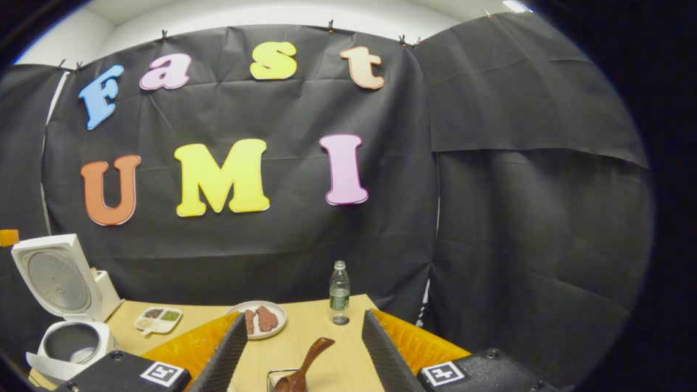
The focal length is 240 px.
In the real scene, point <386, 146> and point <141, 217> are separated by 105.1 cm, point to point.
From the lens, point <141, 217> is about 62.6 cm away.
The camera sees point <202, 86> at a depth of 73.5 cm.
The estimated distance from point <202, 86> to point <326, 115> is 54.2 cm.
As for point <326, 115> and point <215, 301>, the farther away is point <326, 115>.
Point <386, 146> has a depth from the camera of 100.4 cm.
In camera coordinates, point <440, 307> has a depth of 93.3 cm.
